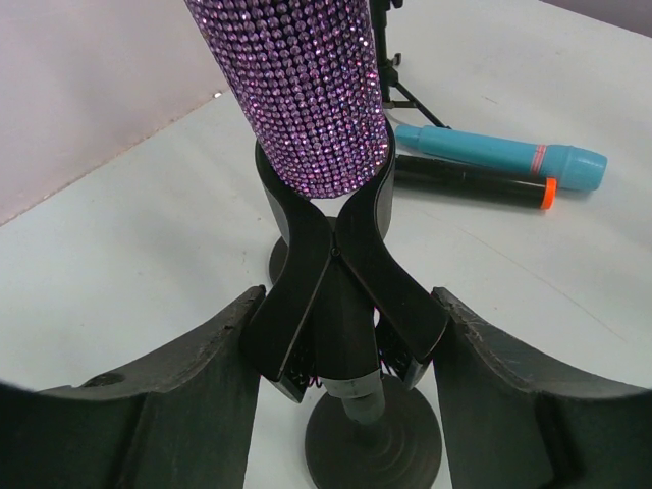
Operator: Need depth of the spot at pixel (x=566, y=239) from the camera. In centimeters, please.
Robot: 42.8
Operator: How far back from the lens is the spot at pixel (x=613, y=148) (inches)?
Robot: 19.0
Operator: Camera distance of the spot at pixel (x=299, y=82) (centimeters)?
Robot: 10.2
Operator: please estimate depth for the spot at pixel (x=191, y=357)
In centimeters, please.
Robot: 9.0
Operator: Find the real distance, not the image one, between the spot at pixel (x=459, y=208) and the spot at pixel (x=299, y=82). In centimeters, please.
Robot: 40.2
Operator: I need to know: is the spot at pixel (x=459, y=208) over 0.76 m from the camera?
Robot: Nope.
